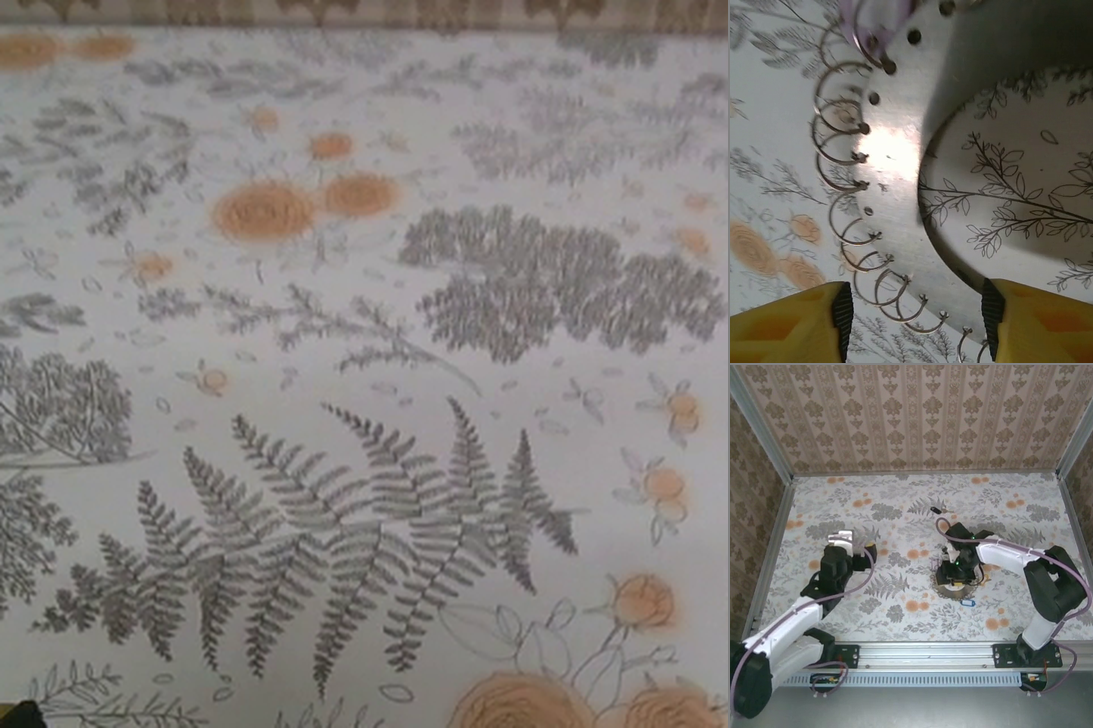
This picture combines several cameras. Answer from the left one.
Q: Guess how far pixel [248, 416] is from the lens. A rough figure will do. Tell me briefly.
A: Somewhere near 30 cm.
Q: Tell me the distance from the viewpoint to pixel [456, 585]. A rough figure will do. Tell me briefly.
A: About 26 cm from the camera.
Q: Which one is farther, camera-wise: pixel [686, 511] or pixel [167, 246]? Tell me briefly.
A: Farther: pixel [167, 246]
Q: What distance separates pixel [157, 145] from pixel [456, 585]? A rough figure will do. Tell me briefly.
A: ~25 cm
